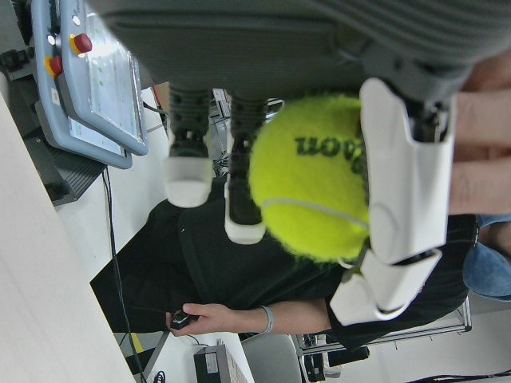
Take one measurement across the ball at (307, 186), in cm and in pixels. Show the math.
Physical size ≈ 6.0 cm
Edge pixels: (304, 98), (311, 258)
Size in pixels = √((311 - 304)² + (258 - 98)²) = 160 px
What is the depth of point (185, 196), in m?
0.187
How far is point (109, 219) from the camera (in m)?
0.788
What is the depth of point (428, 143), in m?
0.089
